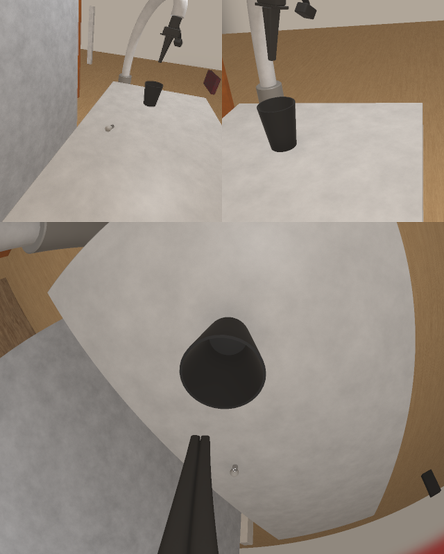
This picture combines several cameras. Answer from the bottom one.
> What is the fingertip distance to the cup?
Approx. 18.3 centimetres
> How far in the gripper's pointing direction does the bulb lie beyond the fingertips?
Approx. 23.2 centimetres
> How much left-right adjustment before the fingers are lined up with the bulb?
4.6 centimetres right
> tell me up or down in the wrist image to point at the bulb
Down
